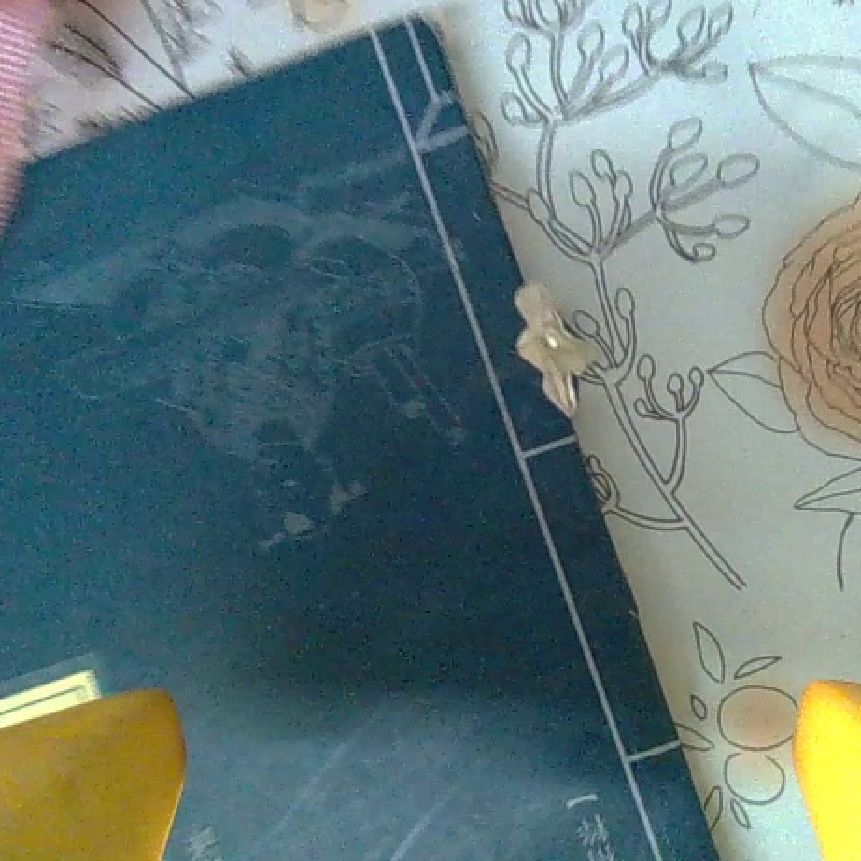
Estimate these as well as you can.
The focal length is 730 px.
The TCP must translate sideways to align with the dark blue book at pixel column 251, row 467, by 37 mm left.
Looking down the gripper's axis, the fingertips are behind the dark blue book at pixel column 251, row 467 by 35 mm.
